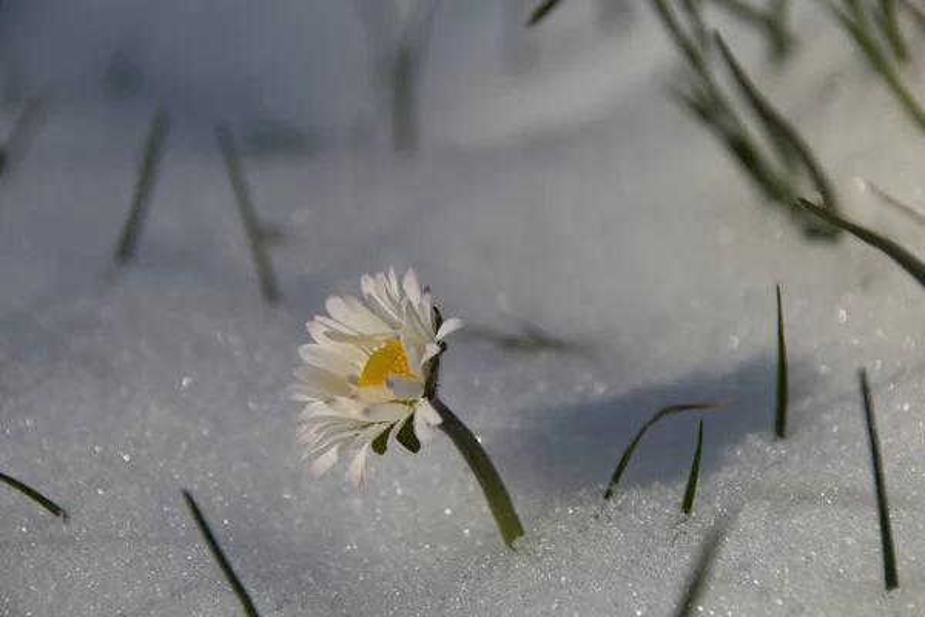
distance from camera to the curved stem at pixel column 481, row 472 (inches)? -> 6.4 in
camera to the yellow flower center distance pls
(in inches) -> 6.4 in
What is the range offset of the point at column 580, row 313 behind the point at column 441, row 489 (inches)? -> 1.2 in
From this vantage point, how far off is the flower head (inches)? -> 6.4 in
The point at column 728, row 128 is how far from the camera (inches)? -> 8.2 in
How far away from the viewer does the point at column 901, row 153 sit (inches)? -> 8.4 in
